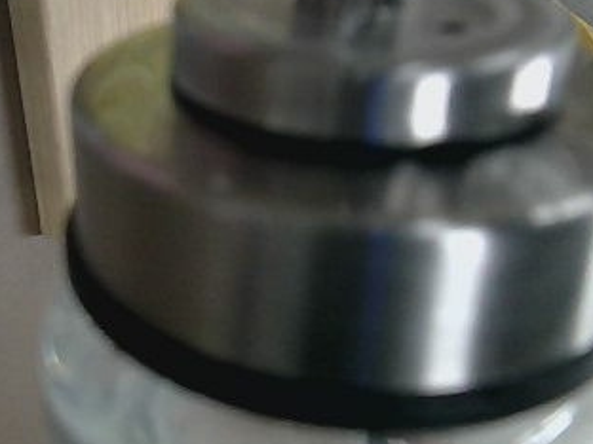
true distance the spot at pixel 2,399 to the spot at pixel 120,33 = 154 mm
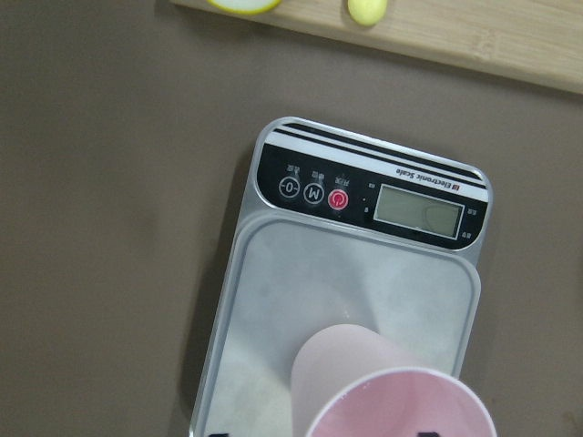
true distance the scale near 301,291 to the spot at pixel 20,129 = 180 mm
